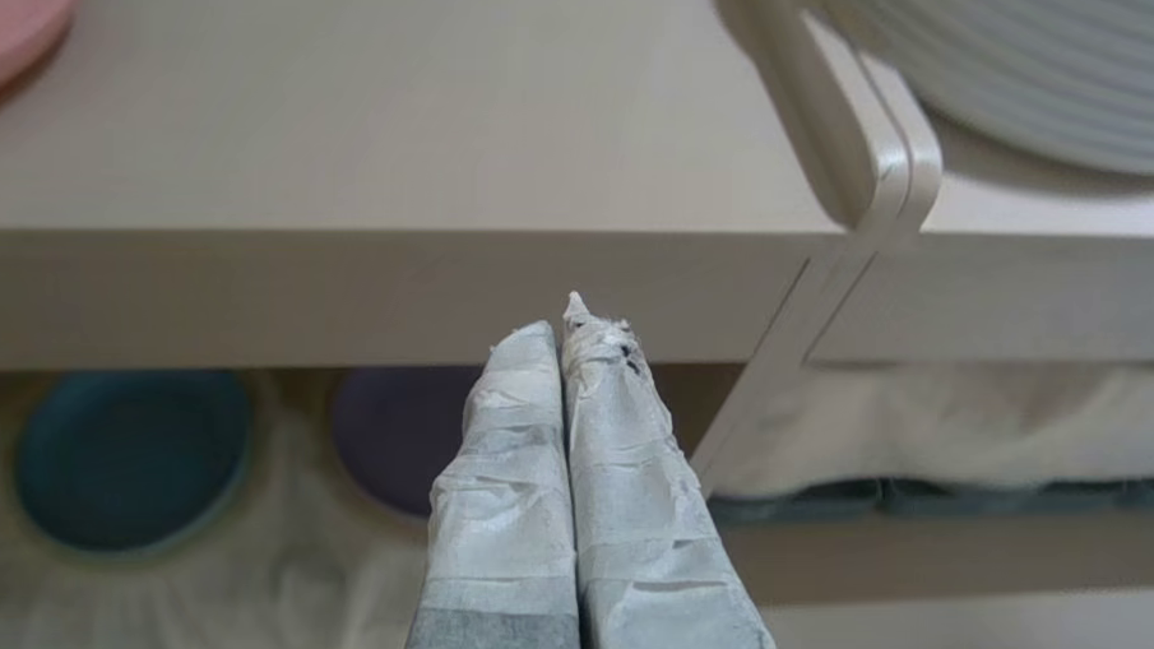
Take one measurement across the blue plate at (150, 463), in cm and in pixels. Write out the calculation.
Real size ≈ 19.5 cm
Opposite edges: (14, 463), (245, 463)
Size in pixels = 245 − 14 = 231 px
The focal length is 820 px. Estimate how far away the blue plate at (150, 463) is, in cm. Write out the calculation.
Depth = focal length × real size / size in pixels = 820 × 19.5 / 231 = 69.2 cm
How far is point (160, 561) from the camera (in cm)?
63.9
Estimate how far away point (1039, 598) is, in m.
0.818
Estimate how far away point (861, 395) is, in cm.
61.2
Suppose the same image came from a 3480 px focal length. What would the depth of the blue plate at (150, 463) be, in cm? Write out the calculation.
Depth = focal length × real size / size in pixels = 3480 × 19.5 / 231 = 293.8 cm
